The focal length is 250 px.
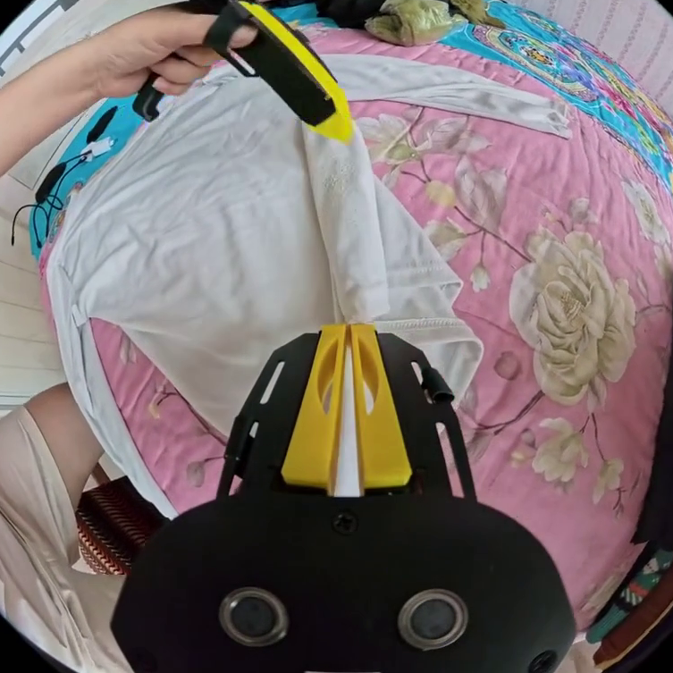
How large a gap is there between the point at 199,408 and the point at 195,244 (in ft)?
0.513

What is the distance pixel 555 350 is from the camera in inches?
6.79

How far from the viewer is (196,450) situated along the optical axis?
20.3 centimetres

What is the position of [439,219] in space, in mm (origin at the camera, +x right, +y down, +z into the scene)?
(93, -106, 202)

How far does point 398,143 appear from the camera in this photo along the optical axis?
21.1 cm

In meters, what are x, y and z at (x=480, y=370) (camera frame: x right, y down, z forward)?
(0.115, 0.028, 0.182)

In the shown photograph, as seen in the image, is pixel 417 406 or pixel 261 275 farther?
pixel 261 275

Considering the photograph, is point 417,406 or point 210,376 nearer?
point 417,406

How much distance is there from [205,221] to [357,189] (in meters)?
0.156

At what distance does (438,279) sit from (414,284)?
0.022 m

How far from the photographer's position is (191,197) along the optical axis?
227mm

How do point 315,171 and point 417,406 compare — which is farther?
point 315,171

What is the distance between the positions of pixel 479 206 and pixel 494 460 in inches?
9.09

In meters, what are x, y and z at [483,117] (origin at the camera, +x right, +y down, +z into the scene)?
(0.175, -0.258, 0.196)

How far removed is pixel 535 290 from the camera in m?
0.185

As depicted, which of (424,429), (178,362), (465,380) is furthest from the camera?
(178,362)

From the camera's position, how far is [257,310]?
0.673ft

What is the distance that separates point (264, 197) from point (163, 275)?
13.0cm

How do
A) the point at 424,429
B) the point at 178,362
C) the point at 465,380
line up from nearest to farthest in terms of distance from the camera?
the point at 424,429 → the point at 465,380 → the point at 178,362

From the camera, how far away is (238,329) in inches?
8.06

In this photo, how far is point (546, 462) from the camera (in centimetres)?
15.8

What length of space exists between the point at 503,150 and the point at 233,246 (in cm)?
30.7

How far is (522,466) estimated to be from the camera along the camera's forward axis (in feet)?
0.533
